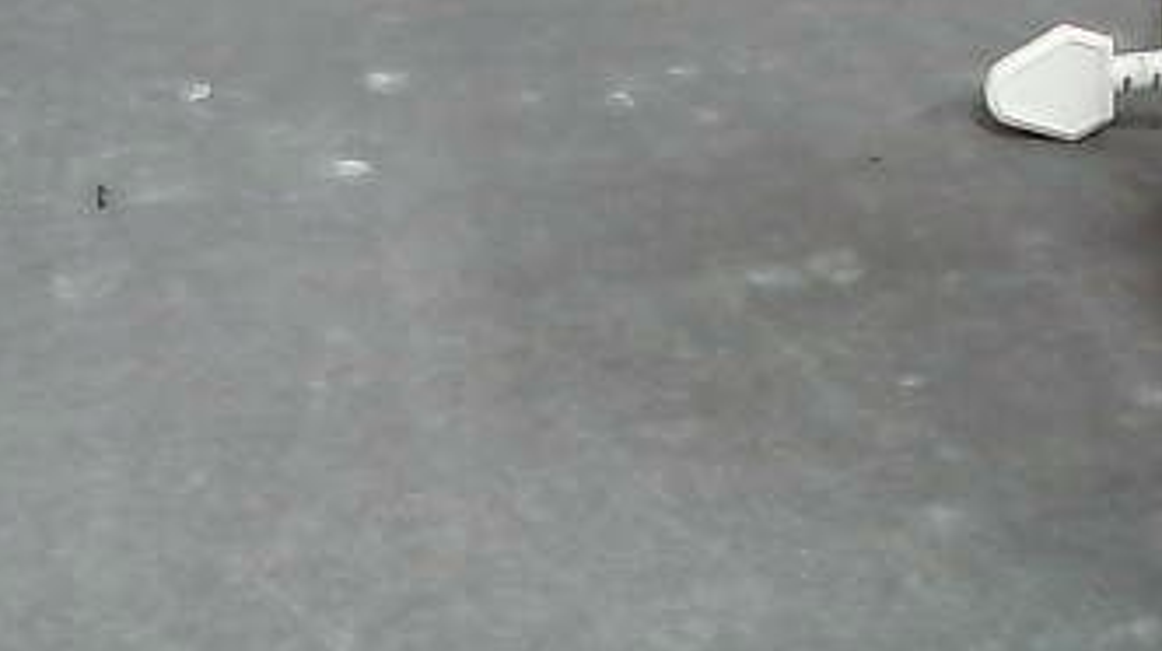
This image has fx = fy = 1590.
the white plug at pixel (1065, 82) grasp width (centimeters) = 4
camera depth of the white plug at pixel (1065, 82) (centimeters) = 49
